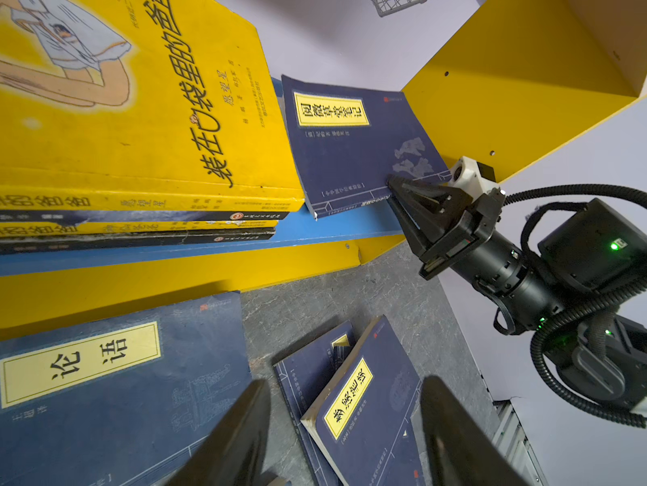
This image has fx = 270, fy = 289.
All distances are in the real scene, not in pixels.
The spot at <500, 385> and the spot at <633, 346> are 55 cm apart.
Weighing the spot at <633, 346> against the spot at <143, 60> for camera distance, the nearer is the spot at <143, 60>.
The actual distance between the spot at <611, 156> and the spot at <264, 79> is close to 66 cm.
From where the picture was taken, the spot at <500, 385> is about 65 cm away.
